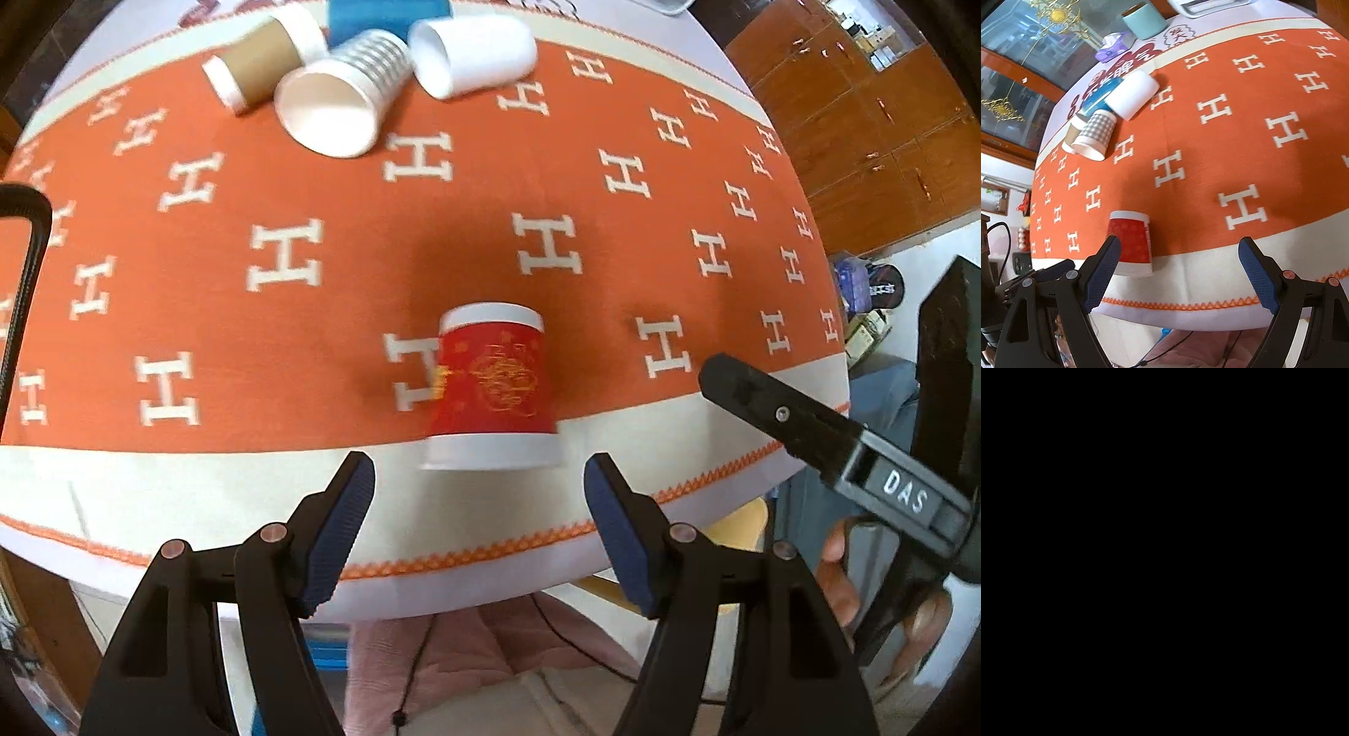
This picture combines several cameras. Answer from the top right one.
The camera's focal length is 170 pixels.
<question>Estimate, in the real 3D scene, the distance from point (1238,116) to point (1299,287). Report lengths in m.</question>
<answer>0.222 meters</answer>
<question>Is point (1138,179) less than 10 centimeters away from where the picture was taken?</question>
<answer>No</answer>
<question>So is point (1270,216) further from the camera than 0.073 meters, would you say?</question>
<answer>Yes</answer>
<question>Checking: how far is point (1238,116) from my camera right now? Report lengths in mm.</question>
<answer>217 millimeters</answer>
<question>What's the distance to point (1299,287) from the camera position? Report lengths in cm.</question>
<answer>5.3 centimeters</answer>
